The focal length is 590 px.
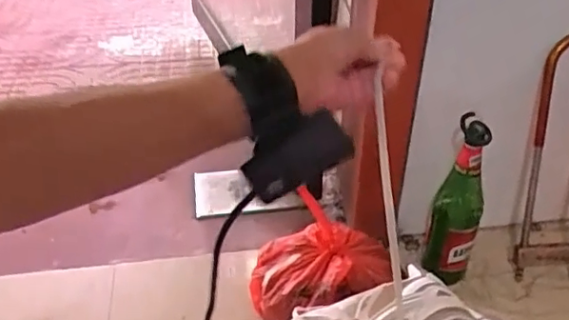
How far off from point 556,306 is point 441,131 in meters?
0.322

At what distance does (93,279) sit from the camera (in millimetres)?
905

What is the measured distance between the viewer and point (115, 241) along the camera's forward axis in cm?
101.4

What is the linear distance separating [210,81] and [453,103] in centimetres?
65.6

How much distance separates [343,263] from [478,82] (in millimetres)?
353

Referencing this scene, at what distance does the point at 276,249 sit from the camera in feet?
2.895

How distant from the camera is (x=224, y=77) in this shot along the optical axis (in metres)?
0.363

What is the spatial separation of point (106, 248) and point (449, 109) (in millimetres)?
620

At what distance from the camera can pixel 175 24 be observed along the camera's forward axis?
1.705 m

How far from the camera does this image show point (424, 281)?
24.82 inches

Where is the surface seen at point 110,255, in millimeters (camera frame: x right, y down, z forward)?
(-299, 165, 1010)

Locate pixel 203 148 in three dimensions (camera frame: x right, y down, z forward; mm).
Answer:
(-50, -7, 357)

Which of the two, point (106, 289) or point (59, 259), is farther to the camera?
point (59, 259)

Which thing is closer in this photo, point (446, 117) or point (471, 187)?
point (471, 187)

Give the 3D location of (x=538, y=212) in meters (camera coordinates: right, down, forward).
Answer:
(0.441, 0.092, 1.019)

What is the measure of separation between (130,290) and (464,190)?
51.8 centimetres

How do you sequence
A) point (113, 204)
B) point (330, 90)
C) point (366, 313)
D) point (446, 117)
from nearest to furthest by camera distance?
point (330, 90) → point (366, 313) → point (446, 117) → point (113, 204)

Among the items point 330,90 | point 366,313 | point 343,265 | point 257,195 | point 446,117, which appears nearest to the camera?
point 257,195

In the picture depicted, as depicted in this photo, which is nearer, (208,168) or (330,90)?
(330,90)

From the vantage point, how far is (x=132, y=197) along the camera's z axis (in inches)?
40.83

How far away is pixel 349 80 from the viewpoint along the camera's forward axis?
48.7 cm

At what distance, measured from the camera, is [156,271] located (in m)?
0.921

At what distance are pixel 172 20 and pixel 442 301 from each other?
130.7cm
